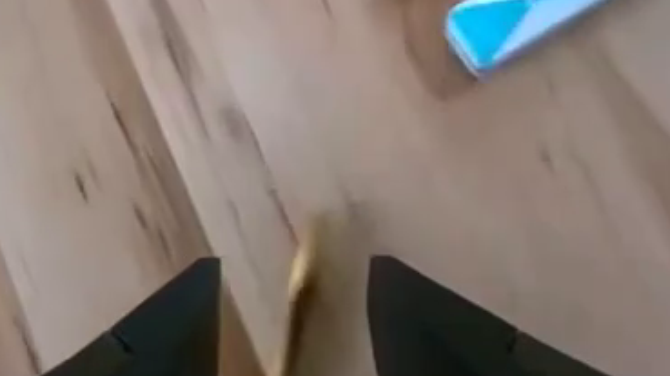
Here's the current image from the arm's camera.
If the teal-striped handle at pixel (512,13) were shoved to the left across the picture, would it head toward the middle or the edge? the middle
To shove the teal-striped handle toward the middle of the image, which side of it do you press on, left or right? right
